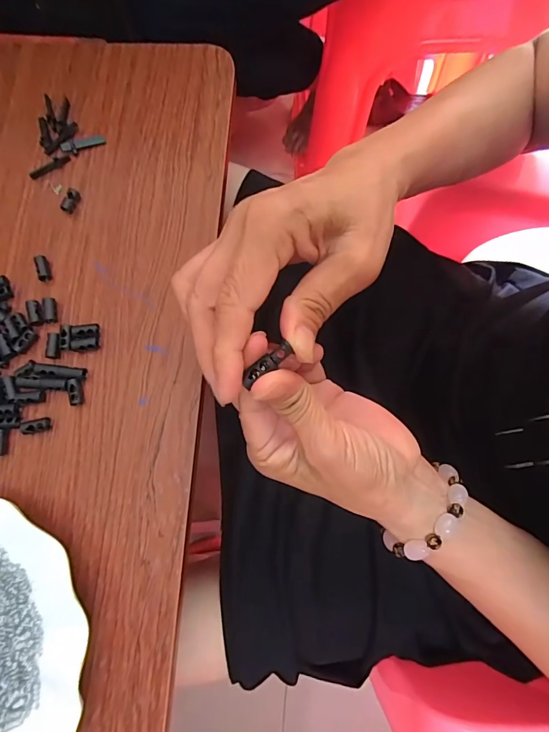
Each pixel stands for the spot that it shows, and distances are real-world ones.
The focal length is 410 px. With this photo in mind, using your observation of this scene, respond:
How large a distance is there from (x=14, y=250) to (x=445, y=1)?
0.55 metres

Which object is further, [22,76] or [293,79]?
[293,79]

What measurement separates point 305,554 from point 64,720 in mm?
196

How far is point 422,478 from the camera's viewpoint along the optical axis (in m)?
0.23

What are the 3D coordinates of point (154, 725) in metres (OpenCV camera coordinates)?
(-0.073, 0.217, 0.247)

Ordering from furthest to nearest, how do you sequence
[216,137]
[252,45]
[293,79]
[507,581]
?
[293,79] > [252,45] > [216,137] > [507,581]

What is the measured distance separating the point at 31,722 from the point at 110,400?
0.19m

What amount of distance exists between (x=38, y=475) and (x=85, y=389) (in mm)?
67

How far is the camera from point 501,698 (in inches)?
11.58

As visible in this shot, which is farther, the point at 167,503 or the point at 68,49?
the point at 68,49

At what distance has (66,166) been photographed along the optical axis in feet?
1.13

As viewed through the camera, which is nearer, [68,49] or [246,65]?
[68,49]

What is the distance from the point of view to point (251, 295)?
0.18m

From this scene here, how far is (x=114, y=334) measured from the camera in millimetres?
306

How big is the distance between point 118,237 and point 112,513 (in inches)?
8.24

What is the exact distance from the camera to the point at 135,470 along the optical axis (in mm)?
285

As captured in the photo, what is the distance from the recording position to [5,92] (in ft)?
1.19

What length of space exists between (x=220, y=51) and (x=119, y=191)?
157 mm

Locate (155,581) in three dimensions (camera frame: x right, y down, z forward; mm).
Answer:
(-78, 140, 266)

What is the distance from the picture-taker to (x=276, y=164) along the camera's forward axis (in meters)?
1.03

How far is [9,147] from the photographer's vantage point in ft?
1.16

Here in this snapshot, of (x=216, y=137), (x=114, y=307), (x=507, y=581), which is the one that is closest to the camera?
(x=507, y=581)

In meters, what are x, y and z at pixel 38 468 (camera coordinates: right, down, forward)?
(-0.166, 0.072, 0.288)
